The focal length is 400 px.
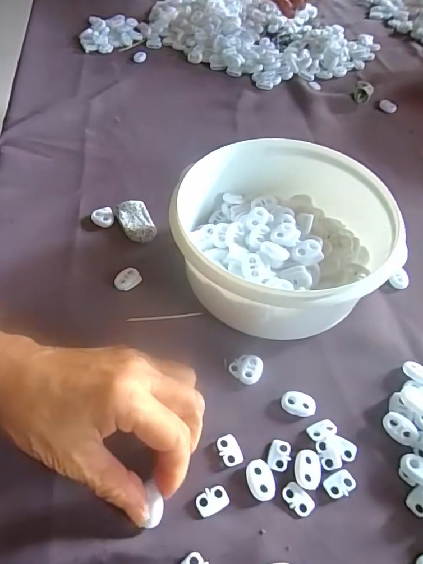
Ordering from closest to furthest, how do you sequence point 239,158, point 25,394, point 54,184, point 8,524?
point 25,394
point 8,524
point 239,158
point 54,184

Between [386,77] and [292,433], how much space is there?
50.9 centimetres

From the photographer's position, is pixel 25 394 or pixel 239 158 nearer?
pixel 25 394

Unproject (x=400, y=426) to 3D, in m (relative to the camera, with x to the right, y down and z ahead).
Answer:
(0.123, 0.094, 0.261)

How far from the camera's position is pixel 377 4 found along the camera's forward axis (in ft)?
2.23

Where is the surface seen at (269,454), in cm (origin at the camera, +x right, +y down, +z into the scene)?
(3.7, 11.0, 25.5)

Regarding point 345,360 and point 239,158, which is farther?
point 239,158

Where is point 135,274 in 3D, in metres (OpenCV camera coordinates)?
(-0.063, -0.006, 0.335)

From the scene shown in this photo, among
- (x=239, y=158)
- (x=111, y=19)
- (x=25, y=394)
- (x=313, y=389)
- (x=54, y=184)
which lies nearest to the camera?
(x=25, y=394)

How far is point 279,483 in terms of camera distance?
0.25 meters

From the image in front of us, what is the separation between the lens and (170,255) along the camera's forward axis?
13.66 inches

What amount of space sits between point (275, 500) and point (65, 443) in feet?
0.42

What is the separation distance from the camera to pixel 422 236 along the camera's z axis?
14.53 inches

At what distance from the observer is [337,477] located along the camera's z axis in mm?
248

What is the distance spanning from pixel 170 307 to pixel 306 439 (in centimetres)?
13.9

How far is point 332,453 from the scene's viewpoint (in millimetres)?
256

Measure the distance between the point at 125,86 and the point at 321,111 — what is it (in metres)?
0.25

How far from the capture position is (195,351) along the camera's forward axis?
30.4 centimetres

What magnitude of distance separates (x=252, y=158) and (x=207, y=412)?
210 millimetres

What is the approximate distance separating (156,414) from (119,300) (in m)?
0.14

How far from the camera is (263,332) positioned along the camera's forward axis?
0.30 meters

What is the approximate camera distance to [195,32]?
58.7cm

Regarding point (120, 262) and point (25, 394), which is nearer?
point (25, 394)
